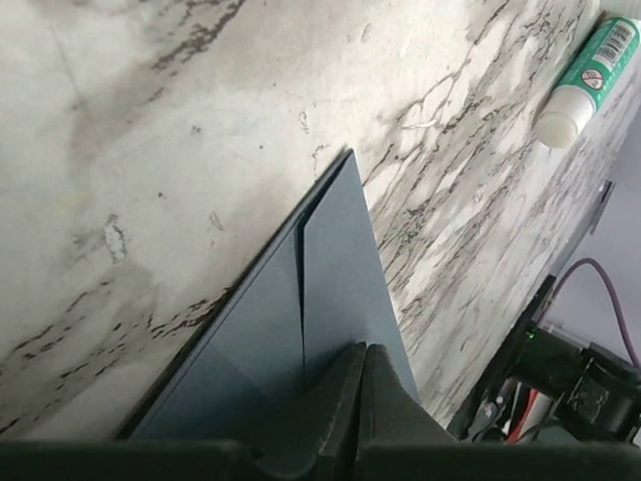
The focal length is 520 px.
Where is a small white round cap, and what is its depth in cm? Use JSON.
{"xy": [571, 108], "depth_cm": 20.1}
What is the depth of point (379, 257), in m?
0.13
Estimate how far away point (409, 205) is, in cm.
13.8
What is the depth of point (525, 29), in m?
0.15
